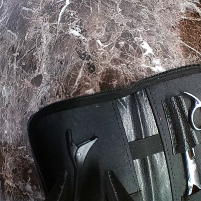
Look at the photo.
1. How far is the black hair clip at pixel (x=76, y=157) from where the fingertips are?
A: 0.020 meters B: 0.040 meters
B: 0.040 meters
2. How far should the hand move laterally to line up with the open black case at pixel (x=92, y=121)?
right: 0.005 meters
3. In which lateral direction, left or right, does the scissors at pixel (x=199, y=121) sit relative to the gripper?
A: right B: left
A: right
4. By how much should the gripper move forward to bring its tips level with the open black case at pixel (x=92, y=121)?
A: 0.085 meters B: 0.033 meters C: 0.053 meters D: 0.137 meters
C: 0.053 meters
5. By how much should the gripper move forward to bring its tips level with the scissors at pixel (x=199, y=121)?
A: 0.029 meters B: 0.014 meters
A: 0.029 meters
